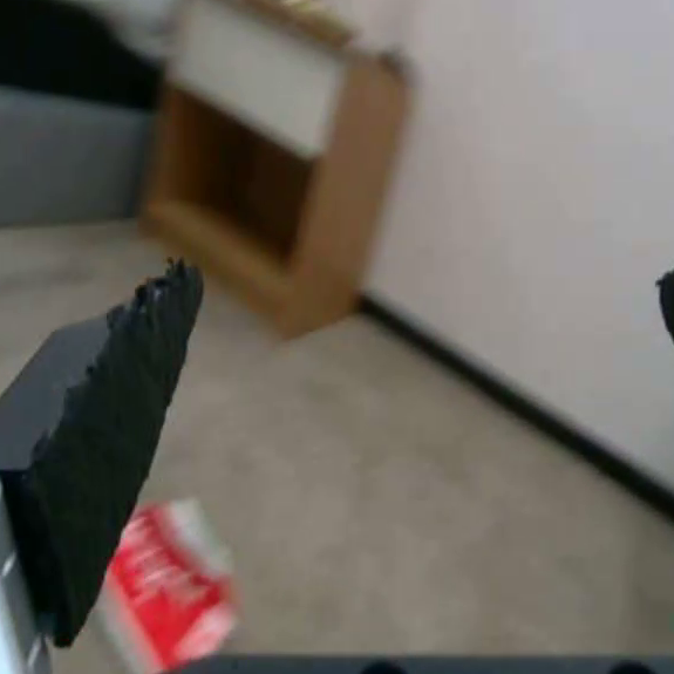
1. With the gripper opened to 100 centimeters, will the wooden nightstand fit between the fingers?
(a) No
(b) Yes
b
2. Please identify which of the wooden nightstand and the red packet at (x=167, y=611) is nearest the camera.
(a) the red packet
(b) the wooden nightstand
a
